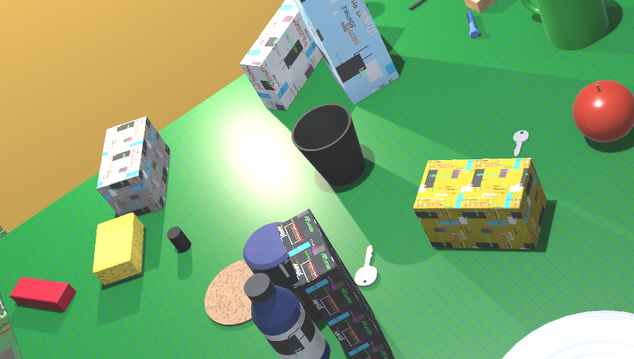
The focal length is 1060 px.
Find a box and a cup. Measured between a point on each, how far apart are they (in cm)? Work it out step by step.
Box: at (134, 168), depth ~ 144.7 cm
Cup: at (321, 132), depth ~ 138.6 cm
Difference in the image plane ~ 26.0 cm
Depth difference = 144.7 - 138.6 = 6.1 cm
Total distance = sqrt(difference in the image plane**2 + depth difference**2) = sqrt(26.0**2 + 6.1**2) = 26.7 cm
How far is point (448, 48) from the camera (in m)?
1.47
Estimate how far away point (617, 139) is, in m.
1.23
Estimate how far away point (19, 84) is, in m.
1.71
